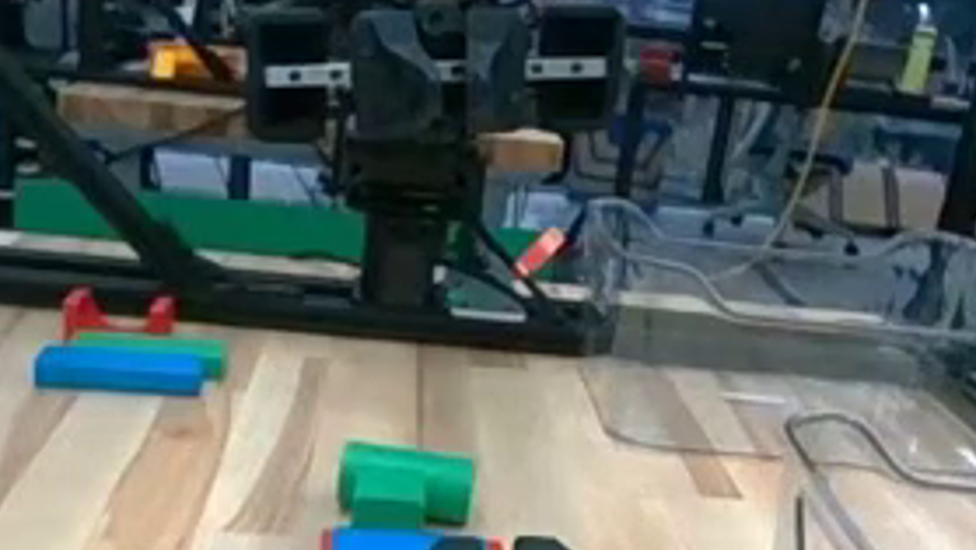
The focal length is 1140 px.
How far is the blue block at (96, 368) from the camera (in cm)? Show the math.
True size ≈ 9.1 cm
Endpoints: (36, 366), (204, 374)
Size in the image = sqrt((204 - 36)^2 + (374 - 366)^2) = 168 px
Distance from the camera = focal length * true size / size in the image = 1140 * 9.1 / 168 = 61.8 cm
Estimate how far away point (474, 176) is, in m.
0.70
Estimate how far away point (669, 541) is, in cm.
52.4
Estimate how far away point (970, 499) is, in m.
0.60
